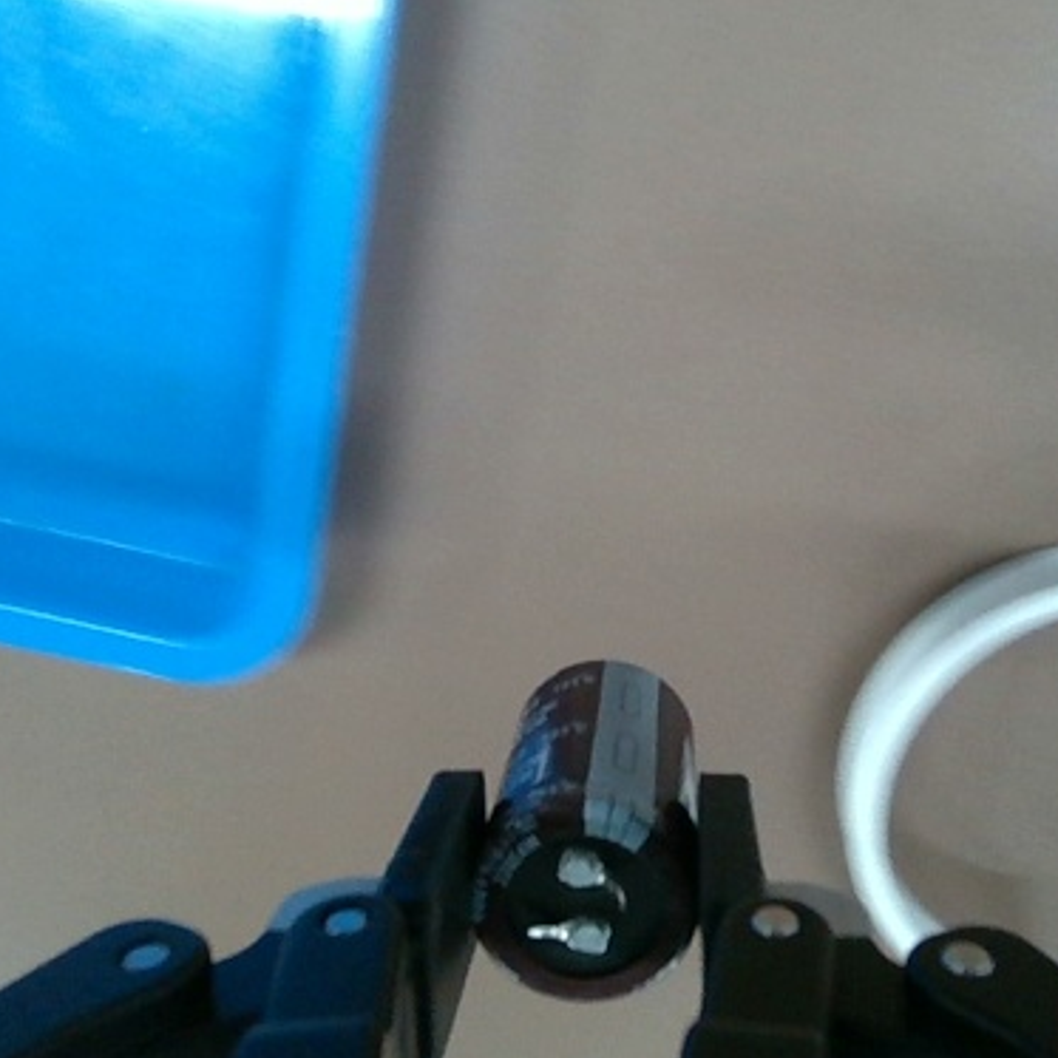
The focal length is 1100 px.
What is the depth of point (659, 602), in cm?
33.9
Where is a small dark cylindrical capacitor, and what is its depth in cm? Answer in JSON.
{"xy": [585, 880], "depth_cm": 13.7}
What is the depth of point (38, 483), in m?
0.335
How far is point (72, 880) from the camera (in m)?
0.379
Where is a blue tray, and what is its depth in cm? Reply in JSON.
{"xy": [69, 9], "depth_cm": 29.4}
